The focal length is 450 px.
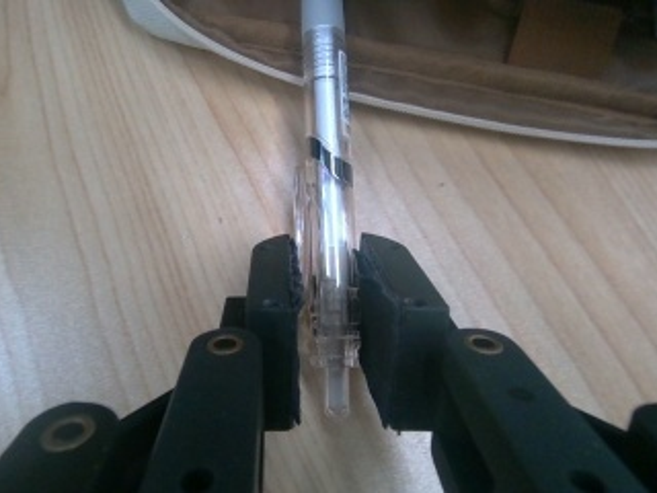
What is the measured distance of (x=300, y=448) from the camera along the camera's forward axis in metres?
0.101

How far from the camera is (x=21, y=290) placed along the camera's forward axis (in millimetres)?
105

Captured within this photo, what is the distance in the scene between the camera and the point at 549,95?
132 millimetres

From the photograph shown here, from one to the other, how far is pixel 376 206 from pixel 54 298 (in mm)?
87

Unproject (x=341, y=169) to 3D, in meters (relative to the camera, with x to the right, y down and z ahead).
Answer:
(0.003, -0.016, 0.096)

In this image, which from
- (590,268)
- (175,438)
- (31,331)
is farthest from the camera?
(590,268)

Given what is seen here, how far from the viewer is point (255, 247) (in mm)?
92

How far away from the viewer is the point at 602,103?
0.440 ft

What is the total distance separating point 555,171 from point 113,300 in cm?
12.5

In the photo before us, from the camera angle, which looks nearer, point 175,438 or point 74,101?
point 175,438

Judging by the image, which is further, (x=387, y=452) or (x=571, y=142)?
(x=571, y=142)

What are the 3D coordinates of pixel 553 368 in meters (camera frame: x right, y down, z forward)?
(0.054, 0.030, 0.114)

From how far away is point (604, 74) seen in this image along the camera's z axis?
5.45 inches

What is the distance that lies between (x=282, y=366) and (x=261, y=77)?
0.314 ft

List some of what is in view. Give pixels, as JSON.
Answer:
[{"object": "clear pen", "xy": [327, 155]}]

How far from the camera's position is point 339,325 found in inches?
3.53

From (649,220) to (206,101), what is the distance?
5.07 inches

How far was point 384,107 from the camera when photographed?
0.440 ft
